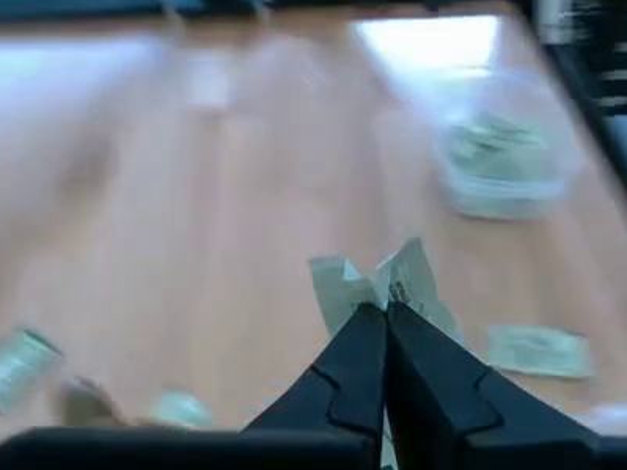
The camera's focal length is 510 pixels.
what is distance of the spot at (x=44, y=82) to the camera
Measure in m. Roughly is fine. 0.55 m
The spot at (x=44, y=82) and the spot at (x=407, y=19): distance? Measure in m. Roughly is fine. 0.42 m
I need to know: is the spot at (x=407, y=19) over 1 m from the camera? no
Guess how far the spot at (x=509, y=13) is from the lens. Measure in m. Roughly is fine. 0.62 m
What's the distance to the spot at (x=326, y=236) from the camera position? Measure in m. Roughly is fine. 0.40 m
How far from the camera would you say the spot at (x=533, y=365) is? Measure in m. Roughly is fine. 0.32 m
